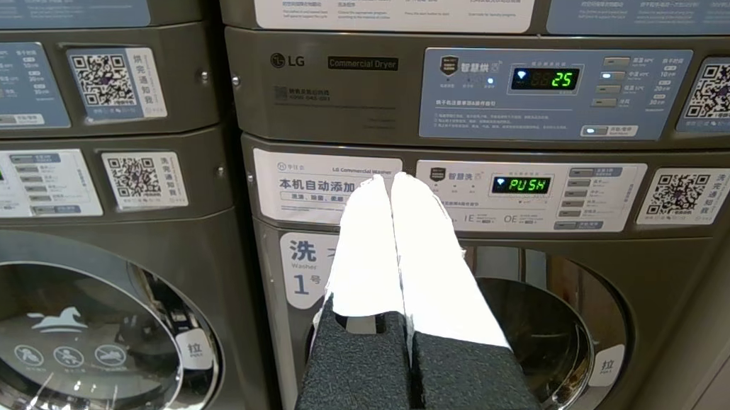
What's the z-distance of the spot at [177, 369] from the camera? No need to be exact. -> Roughly 85 cm.
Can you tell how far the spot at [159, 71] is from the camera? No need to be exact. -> Maybe 54 cm.
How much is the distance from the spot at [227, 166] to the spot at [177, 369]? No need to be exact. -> It's about 44 cm.
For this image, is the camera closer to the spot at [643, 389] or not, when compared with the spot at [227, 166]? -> no
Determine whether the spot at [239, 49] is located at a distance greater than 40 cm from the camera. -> yes
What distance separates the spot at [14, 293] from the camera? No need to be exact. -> The spot at [14, 293] sits about 75 cm away.
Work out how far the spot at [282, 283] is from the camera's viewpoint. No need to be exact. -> Around 71 cm.
